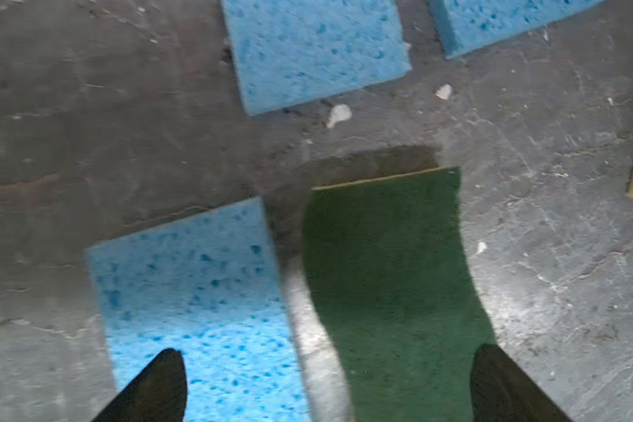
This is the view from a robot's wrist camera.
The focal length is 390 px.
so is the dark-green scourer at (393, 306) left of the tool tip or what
no
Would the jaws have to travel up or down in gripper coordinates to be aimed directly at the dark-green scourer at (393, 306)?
down
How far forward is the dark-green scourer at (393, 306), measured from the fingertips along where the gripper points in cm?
5.4 centimetres
